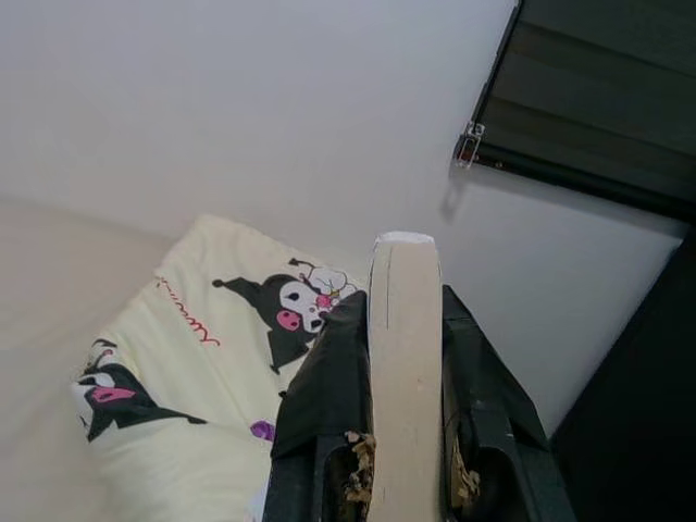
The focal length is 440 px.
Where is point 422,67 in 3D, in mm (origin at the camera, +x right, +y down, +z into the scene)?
(125, -311, 735)

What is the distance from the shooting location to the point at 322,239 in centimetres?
86.0

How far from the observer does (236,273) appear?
731 mm

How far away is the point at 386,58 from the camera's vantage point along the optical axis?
729 millimetres

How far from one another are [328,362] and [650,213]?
964 mm

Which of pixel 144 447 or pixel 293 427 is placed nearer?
pixel 293 427

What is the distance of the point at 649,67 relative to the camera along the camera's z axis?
2.332 ft

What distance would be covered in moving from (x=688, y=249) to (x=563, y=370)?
0.35 meters

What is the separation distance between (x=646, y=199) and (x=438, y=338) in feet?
3.02

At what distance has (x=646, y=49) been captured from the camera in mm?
695

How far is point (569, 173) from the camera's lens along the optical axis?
2.614ft

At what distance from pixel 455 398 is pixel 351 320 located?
1.00 inches

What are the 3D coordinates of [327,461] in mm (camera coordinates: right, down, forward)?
(-3, 28, 60)

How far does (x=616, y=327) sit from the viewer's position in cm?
92.8

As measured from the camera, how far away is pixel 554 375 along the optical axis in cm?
98.5

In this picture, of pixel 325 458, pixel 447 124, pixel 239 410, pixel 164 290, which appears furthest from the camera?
pixel 447 124

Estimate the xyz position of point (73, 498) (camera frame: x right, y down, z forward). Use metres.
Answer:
(-0.266, 0.238, 0.426)

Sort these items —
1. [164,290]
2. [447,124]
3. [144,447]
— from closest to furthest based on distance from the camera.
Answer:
[144,447] → [164,290] → [447,124]

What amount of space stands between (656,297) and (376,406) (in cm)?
99.7

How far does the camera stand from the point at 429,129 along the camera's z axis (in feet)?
2.55

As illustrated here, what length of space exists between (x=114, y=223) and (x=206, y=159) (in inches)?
9.13

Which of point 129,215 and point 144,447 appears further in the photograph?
point 129,215

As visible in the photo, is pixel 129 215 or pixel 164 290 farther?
pixel 129 215
